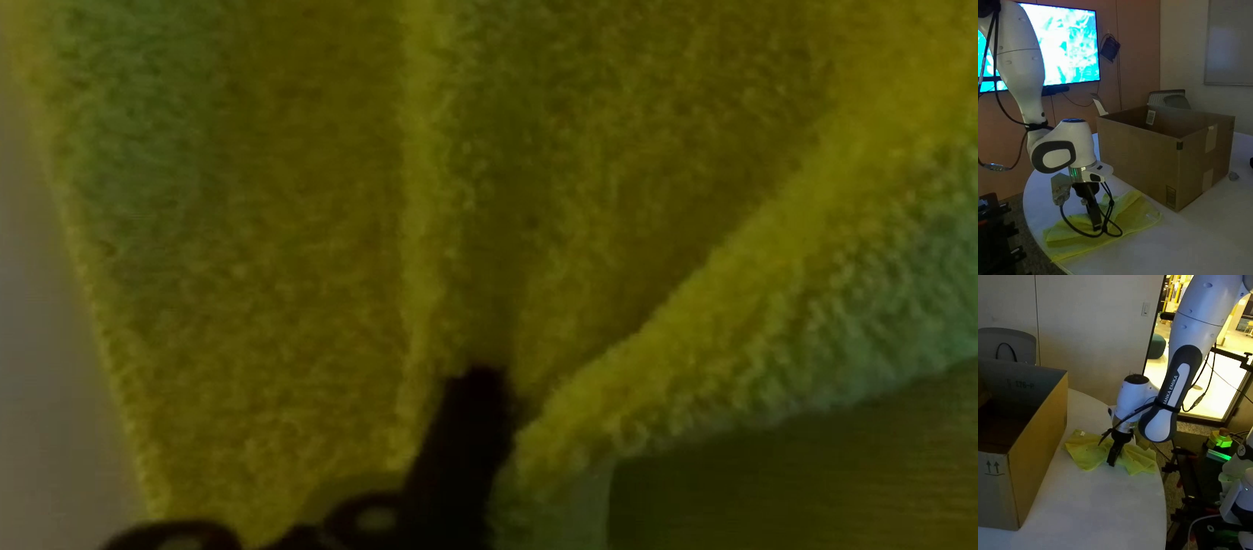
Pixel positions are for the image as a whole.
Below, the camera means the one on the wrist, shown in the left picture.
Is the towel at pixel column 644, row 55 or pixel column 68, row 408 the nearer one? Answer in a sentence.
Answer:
Of the towel at pixel column 644, row 55 and pixel column 68, row 408, the one in front from the camera's view is the towel at pixel column 644, row 55.
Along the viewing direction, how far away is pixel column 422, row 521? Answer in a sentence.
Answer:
Along the camera's viewing axis, pixel column 422, row 521 is 11.5 centimetres out.
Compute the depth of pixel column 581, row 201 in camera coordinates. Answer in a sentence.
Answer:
Along the camera's viewing axis, pixel column 581, row 201 is 13.8 centimetres out.
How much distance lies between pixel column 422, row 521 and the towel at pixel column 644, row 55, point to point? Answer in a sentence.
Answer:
The estimated distance from the towel at pixel column 644, row 55 to pixel column 422, row 521 is 6.1 centimetres.
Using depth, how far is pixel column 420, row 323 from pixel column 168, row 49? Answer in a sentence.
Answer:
From pixel column 420, row 323 to pixel column 168, row 49 it is 4.8 centimetres.
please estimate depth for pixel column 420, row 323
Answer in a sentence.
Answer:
Pixel column 420, row 323 has a depth from the camera of 14.9 centimetres.
